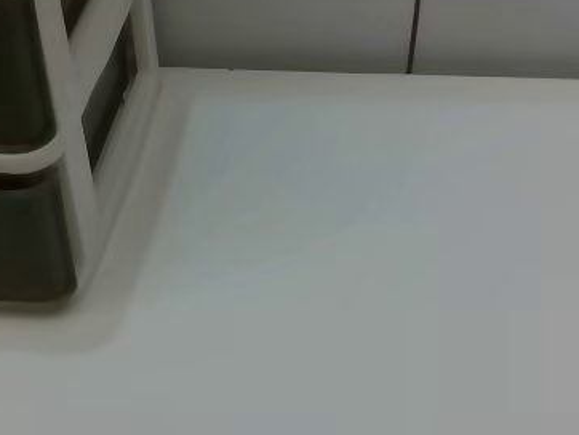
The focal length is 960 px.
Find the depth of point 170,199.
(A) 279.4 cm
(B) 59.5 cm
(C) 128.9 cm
B
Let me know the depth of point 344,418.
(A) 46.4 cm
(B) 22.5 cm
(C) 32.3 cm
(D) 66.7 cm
A
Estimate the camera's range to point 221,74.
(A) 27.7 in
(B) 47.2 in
A
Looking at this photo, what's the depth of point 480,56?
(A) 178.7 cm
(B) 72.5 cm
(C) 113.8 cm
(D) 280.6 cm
B
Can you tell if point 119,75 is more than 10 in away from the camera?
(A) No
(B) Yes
B
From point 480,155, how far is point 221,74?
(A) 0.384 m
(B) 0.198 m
B
